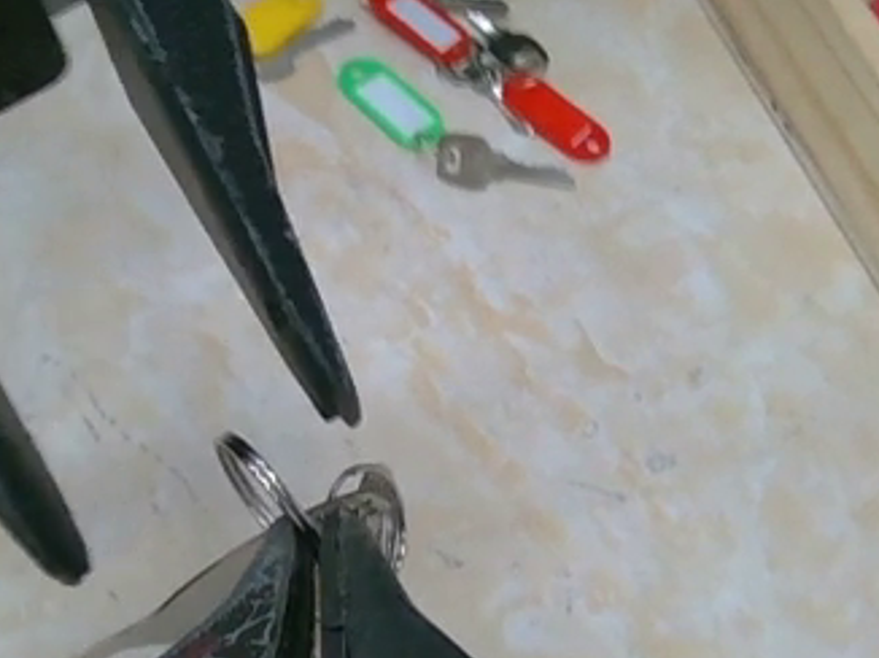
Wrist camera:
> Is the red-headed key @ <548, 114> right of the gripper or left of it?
right
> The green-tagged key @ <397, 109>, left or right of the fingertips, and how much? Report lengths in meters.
right by 0.021
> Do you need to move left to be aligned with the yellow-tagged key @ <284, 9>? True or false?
true
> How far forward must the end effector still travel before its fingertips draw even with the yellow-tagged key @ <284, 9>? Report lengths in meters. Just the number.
0.300
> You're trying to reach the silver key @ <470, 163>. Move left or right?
right
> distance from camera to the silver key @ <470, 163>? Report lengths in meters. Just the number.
0.393
